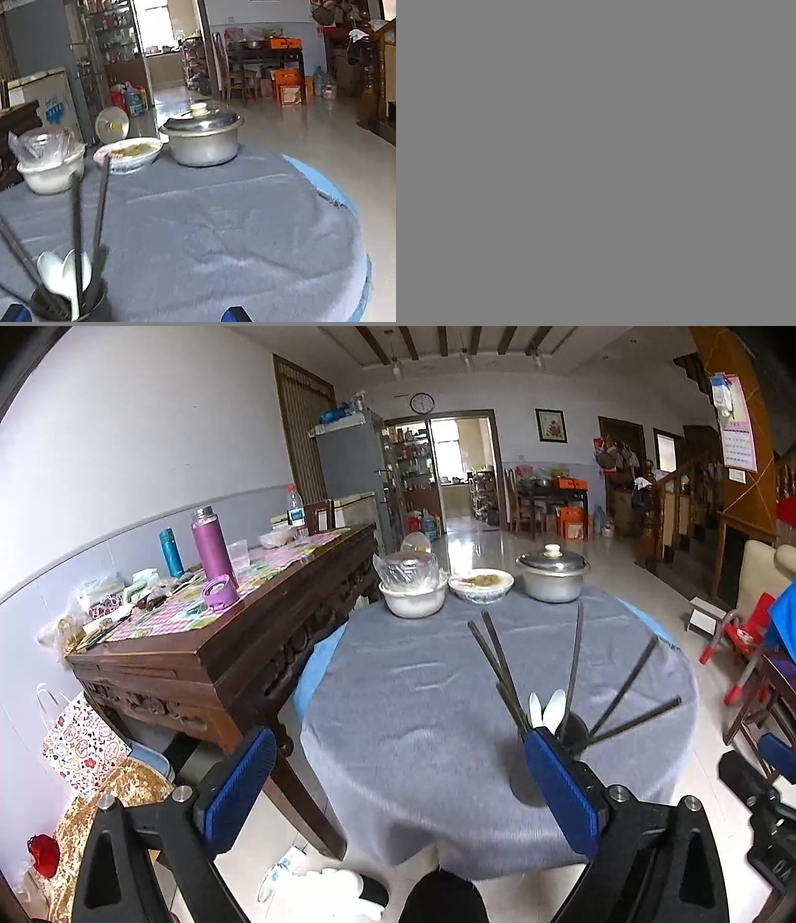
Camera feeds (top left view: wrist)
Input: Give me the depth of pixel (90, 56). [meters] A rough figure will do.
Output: ~3.7 metres.
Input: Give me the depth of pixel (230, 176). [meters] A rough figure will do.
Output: ~0.8 metres.
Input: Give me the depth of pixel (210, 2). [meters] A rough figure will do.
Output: ~4.5 metres.
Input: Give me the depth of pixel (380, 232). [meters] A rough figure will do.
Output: ~1.5 metres.
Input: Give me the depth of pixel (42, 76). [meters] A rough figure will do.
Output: ~2.2 metres.
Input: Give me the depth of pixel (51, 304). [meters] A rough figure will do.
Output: ~0.3 metres.
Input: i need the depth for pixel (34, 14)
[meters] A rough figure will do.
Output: ~2.8 metres.
